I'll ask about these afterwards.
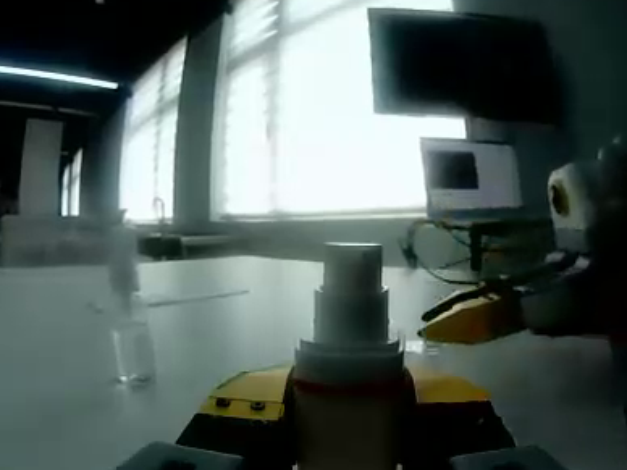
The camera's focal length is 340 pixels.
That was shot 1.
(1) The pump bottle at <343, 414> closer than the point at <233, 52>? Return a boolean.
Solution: true
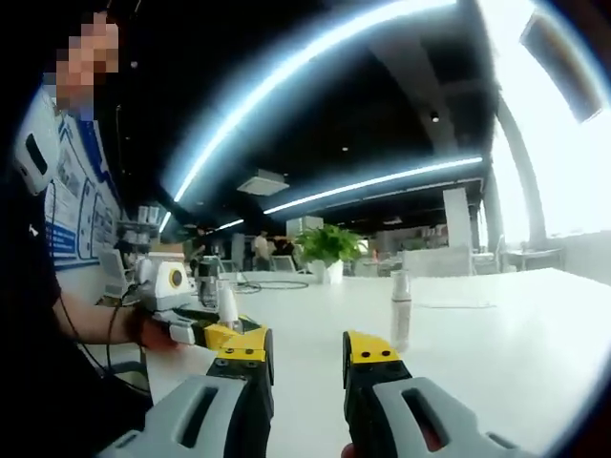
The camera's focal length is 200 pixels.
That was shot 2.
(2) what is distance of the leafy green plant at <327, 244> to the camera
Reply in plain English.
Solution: The estimated depth of the leafy green plant at <327, 244> from the camera is 1.0 m.
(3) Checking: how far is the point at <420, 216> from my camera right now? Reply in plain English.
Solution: The photo places the point at <420, 216> at a depth of 5.1 m.
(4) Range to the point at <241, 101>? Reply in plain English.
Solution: The point at <241, 101> appears at a camera distance of 2.0 m.
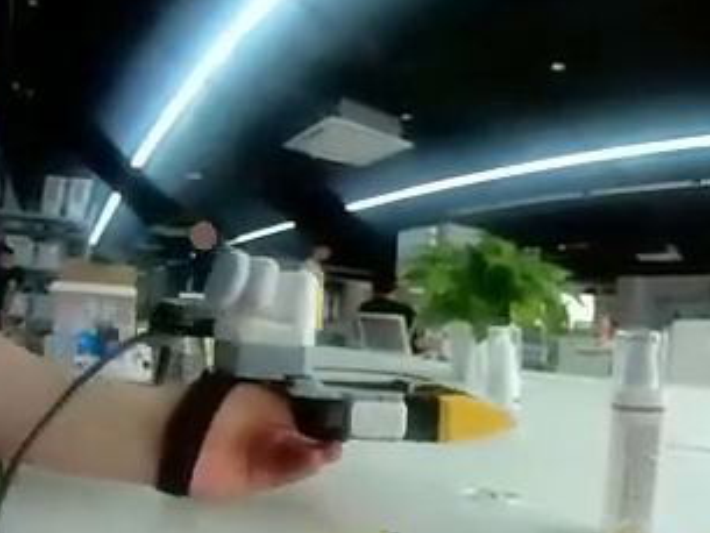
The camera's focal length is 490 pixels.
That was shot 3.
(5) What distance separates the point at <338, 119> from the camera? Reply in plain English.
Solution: The z-distance from the camera to the point at <338, 119> is 4.0 m.
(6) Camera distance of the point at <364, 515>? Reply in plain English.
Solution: The camera sees the point at <364, 515> at a depth of 0.3 m.
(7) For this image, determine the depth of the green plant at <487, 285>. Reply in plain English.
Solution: The range from the camera to the green plant at <487, 285> is 0.9 m.
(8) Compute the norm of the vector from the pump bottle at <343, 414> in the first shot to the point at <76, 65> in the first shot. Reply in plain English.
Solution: The segment joining the pump bottle at <343, 414> in the first shot and the point at <76, 65> in the first shot has a length of 4.3 m.
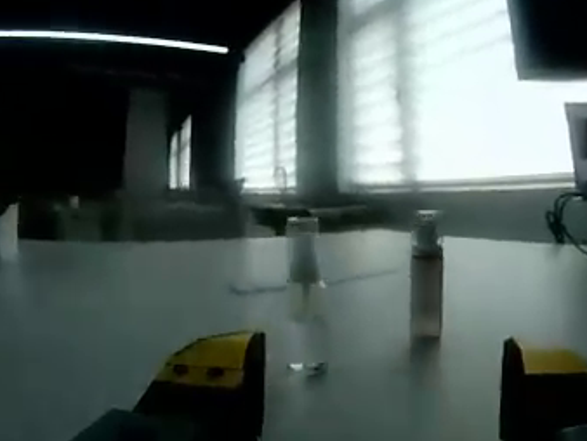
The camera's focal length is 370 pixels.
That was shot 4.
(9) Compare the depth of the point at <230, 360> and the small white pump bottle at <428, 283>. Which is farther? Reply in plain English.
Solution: From the camera's viewpoint, the farther of the point at <230, 360> and the small white pump bottle at <428, 283> is the small white pump bottle at <428, 283>.
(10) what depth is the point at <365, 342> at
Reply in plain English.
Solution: Measured from the camera, the point at <365, 342> is 0.3 m away.
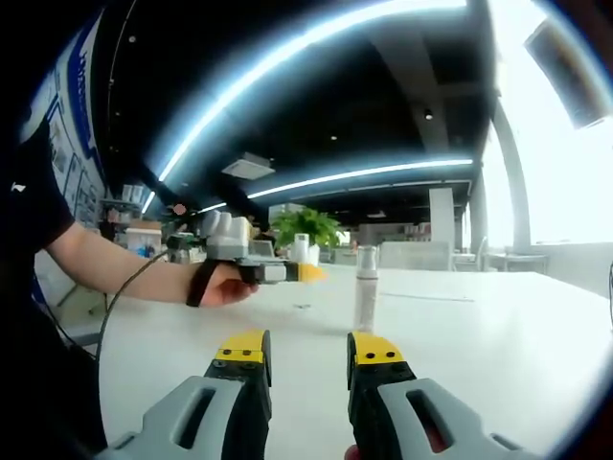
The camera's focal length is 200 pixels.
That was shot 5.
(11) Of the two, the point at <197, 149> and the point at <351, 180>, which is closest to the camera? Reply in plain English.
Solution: Out of the point at <197, 149> and the point at <351, 180>, closest to the camera is the point at <197, 149>.
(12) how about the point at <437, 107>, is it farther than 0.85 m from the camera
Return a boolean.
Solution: true
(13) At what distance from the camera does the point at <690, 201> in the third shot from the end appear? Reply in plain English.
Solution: The photo places the point at <690, 201> in the third shot from the end at a depth of 4.3 m.
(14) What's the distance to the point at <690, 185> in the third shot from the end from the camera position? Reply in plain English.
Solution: The distance between the lens and the point at <690, 185> in the third shot from the end is 4.0 m.
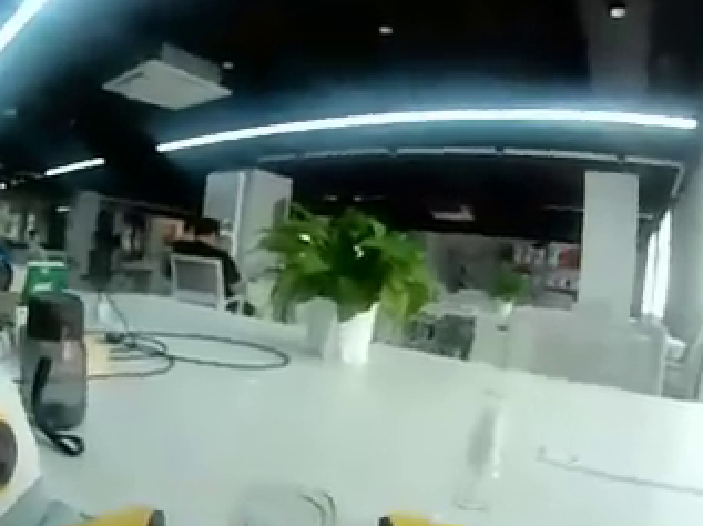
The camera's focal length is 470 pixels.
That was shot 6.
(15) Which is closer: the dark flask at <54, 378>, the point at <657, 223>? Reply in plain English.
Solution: Of the dark flask at <54, 378> and the point at <657, 223>, the shallower in depth is the dark flask at <54, 378>.
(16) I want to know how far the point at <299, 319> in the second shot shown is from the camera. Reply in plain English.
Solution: The point at <299, 319> in the second shot shown has a depth from the camera of 0.5 m.
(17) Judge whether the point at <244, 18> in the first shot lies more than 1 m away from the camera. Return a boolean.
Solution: true
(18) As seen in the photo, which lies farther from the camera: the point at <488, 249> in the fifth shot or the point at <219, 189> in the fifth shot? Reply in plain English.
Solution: Between the point at <488, 249> in the fifth shot and the point at <219, 189> in the fifth shot, the one lying at greater depth is the point at <219, 189> in the fifth shot.
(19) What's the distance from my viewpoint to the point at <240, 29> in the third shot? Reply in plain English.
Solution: Looking through the camera, the point at <240, 29> in the third shot is about 3.0 m away.
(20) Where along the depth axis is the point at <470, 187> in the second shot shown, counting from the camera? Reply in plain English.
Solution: The point at <470, 187> in the second shot shown is at a depth of 4.1 m.
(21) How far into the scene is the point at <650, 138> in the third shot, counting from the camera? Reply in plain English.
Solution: The scene depth at the point at <650, 138> in the third shot is 3.5 m.
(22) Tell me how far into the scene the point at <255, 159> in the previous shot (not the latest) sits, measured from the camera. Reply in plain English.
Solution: The distance from the camera to the point at <255, 159> in the previous shot (not the latest) is 3.8 m.
